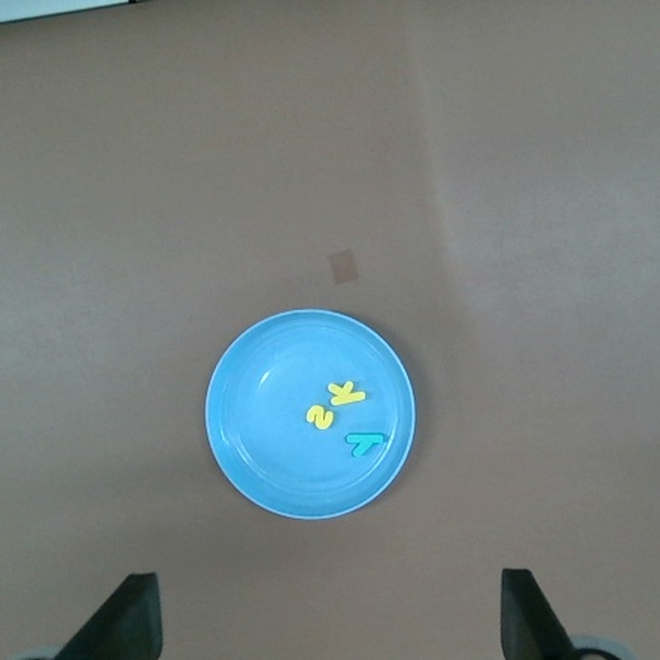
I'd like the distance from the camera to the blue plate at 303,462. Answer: approximately 562 millimetres
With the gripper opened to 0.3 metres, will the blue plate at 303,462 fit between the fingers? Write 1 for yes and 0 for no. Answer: 1
